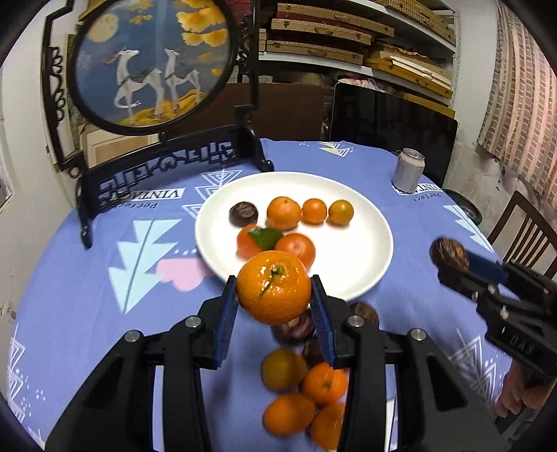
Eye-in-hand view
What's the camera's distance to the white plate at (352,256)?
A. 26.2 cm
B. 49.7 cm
A
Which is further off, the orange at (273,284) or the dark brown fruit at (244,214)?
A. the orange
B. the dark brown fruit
B
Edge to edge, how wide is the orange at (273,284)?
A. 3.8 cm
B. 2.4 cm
A
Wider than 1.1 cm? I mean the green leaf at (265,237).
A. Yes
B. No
A
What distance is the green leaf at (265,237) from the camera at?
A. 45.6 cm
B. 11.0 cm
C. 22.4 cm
C
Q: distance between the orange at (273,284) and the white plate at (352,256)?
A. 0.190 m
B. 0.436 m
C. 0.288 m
A
